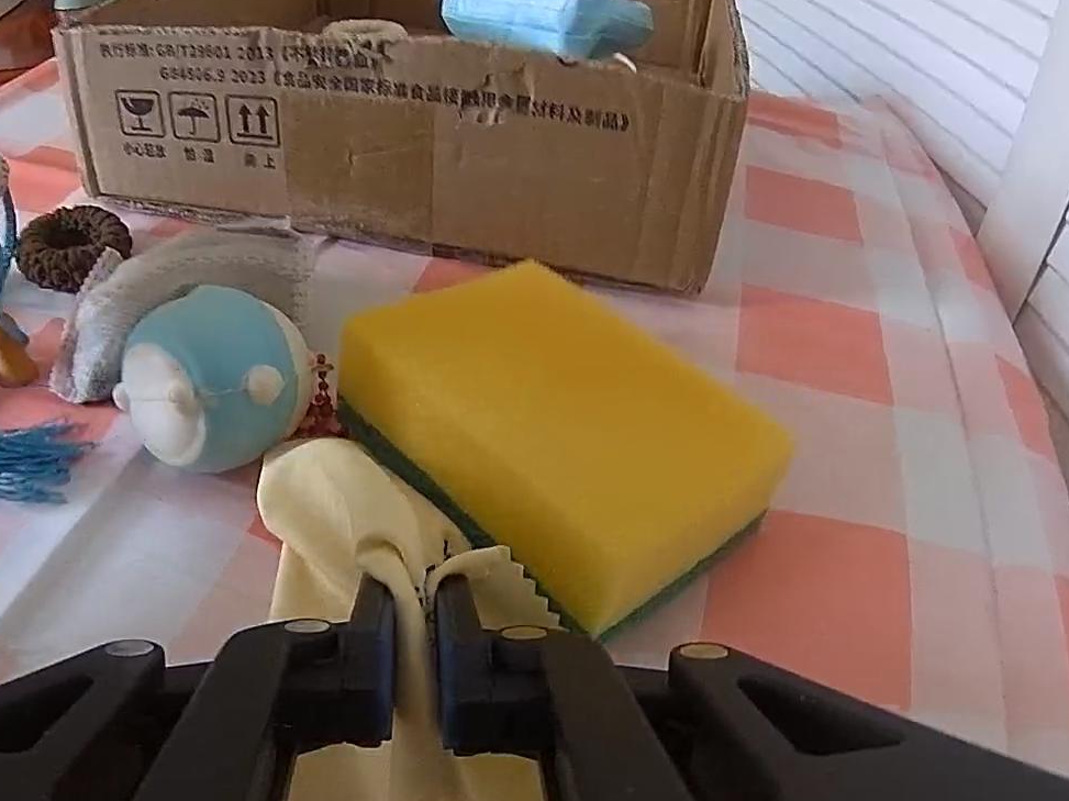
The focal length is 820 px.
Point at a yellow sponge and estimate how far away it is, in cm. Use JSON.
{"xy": [543, 420], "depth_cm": 18.1}
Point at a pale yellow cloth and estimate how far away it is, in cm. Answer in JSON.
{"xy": [342, 514], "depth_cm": 14.4}
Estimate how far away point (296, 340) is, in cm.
20.4
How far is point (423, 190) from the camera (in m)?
0.275
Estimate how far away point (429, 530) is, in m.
0.140
